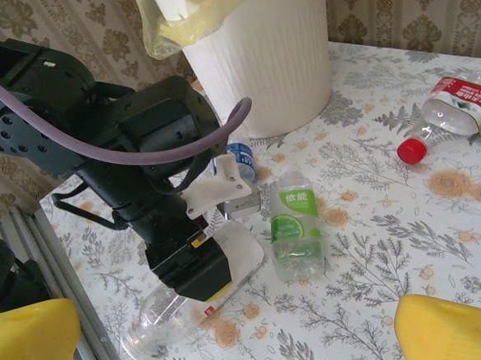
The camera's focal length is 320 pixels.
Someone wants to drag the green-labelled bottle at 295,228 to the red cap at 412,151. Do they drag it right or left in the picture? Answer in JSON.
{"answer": "right"}
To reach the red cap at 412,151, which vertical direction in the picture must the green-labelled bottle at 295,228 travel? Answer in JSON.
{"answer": "up"}
